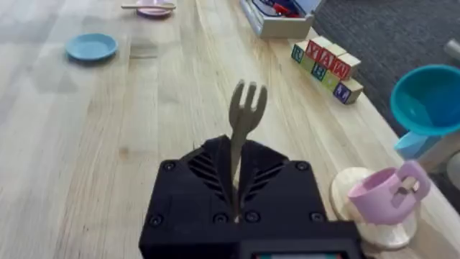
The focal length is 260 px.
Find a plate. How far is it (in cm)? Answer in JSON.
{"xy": [91, 47], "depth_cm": 44.6}
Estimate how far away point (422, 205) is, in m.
0.331
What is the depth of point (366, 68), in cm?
231.4
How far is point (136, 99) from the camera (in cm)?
38.4
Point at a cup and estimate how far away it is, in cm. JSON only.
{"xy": [385, 202], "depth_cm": 23.5}
